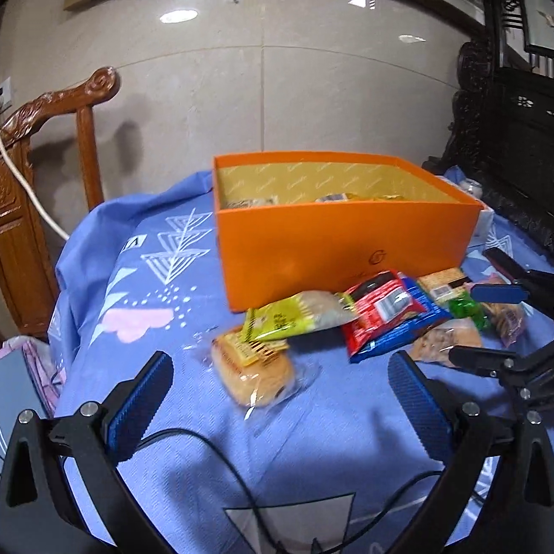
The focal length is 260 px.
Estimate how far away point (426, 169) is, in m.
0.512
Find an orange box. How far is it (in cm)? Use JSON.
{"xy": [344, 247], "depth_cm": 24.7}
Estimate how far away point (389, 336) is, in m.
0.222
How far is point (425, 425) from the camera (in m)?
0.071
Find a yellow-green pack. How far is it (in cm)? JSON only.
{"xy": [297, 318], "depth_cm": 20.4}
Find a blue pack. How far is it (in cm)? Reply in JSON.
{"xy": [404, 330], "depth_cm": 22.1}
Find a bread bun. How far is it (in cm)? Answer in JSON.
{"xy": [252, 369], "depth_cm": 18.1}
